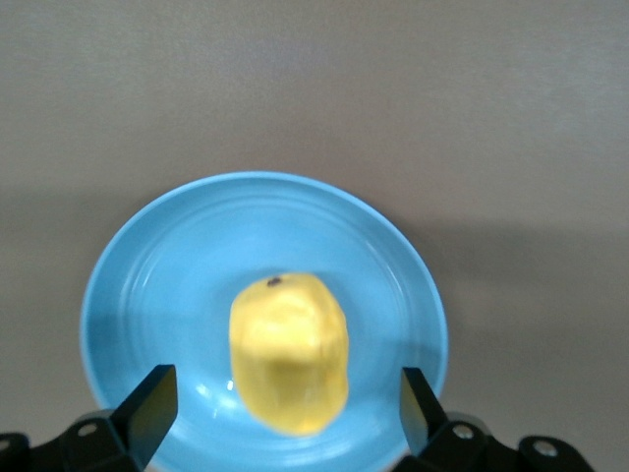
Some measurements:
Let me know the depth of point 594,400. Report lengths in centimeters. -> 23.5 cm
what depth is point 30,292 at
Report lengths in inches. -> 8.9 in
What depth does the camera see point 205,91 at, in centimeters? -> 19.8 cm
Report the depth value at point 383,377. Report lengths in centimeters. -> 22.2 cm
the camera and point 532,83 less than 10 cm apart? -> No
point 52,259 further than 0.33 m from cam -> No
